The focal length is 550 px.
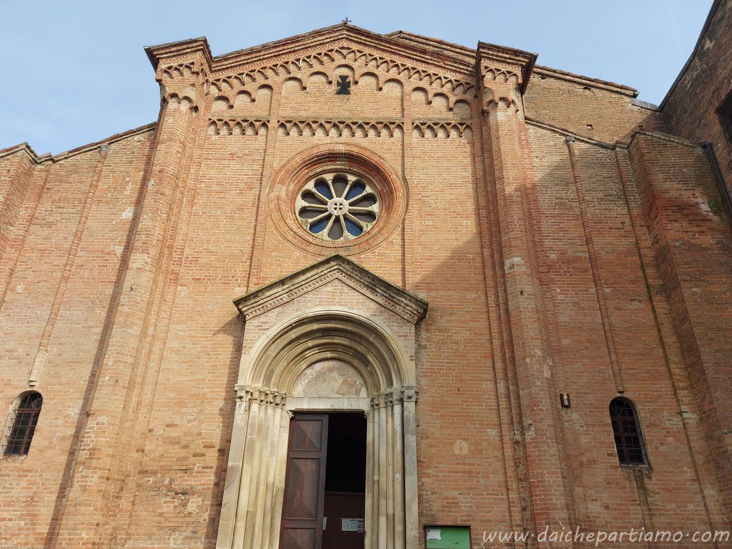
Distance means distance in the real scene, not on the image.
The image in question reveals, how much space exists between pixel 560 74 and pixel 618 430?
10639 mm

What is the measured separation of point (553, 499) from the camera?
758 centimetres

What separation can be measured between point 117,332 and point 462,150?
740 centimetres

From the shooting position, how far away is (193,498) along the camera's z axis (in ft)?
27.0

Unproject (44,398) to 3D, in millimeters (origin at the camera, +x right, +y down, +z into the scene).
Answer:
(-5232, 2022, 8883)

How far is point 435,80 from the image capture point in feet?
39.7

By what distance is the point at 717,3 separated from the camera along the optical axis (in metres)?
10.9

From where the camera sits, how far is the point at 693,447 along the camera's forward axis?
326 inches

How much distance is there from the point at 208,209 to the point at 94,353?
3.40 m

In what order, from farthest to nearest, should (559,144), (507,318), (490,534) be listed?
(559,144) → (507,318) → (490,534)

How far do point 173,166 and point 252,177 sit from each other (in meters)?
1.53

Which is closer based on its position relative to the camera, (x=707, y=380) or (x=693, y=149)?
(x=707, y=380)

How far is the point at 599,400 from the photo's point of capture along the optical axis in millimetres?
8719

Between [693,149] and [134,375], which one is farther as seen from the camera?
[693,149]

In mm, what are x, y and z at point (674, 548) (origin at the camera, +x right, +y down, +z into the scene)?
(4323, 3844, 7645)

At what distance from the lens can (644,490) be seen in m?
8.05

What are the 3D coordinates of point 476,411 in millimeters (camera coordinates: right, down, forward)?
(1762, 2180, 8680)

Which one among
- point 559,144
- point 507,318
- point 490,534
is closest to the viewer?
point 490,534

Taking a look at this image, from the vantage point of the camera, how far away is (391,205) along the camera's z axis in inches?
427

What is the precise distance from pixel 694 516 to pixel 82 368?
31.9ft

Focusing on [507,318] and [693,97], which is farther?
[693,97]

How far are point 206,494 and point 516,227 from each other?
6.75 metres

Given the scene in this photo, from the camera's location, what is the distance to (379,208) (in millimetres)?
11070
